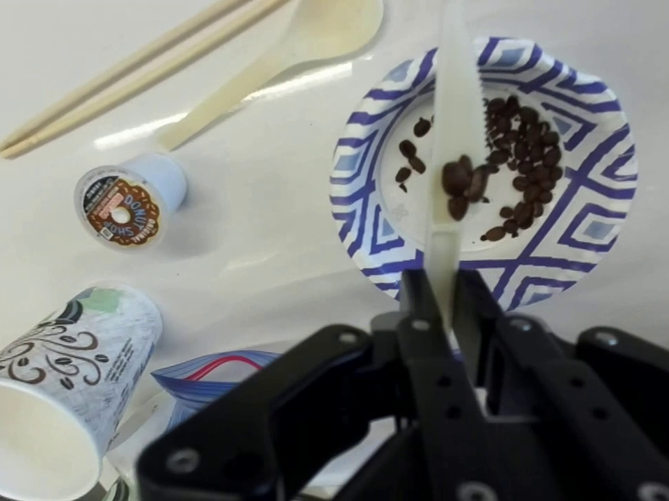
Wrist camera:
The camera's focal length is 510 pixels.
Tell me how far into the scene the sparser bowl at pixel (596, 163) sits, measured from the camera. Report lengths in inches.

Around 10.0in

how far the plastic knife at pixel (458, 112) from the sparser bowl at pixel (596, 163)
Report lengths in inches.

Around 5.6in

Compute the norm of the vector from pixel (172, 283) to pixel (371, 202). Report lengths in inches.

Around 5.9in

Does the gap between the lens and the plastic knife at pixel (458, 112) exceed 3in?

Yep

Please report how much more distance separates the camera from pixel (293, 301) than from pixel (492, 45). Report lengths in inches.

Around 4.7in

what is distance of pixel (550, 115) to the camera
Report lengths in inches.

Around 10.3in

